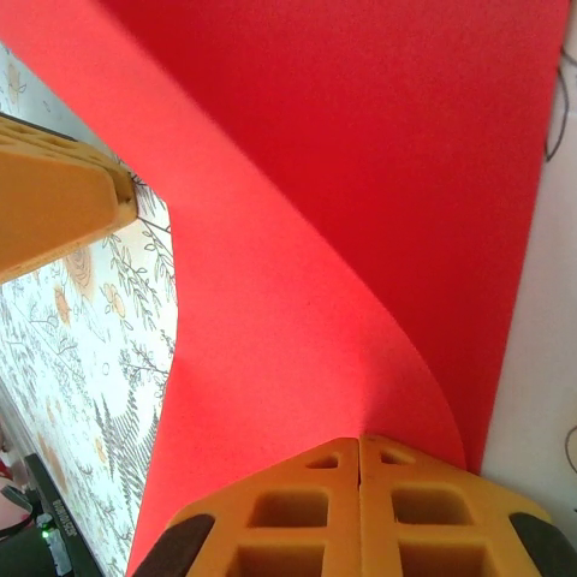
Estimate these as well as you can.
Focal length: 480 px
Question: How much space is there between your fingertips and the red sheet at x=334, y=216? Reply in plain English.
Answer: The Euclidean distance from the gripper fingertips to the red sheet at x=334, y=216 is 50 millimeters.

